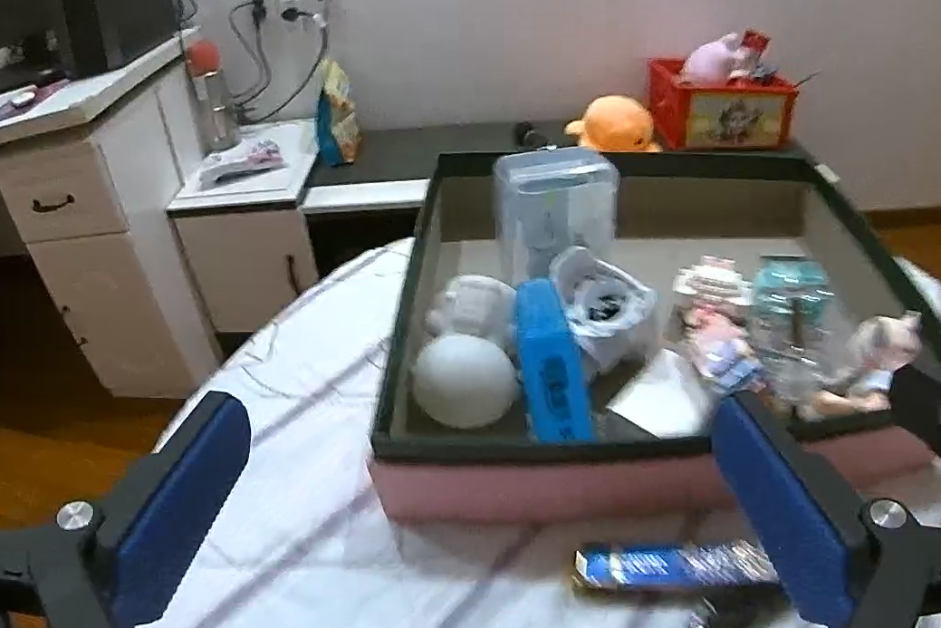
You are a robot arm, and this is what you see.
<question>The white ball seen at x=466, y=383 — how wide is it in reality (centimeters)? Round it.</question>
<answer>Around 5cm, I'd say.</answer>
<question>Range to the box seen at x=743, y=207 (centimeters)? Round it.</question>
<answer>I'd say 38cm.</answer>
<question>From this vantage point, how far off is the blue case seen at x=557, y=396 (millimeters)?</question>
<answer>Looks like 235mm.</answer>
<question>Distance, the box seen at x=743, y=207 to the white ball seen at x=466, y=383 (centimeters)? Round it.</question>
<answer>Approximately 26cm.</answer>
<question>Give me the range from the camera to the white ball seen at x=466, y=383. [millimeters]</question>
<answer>That's 241mm.</answer>
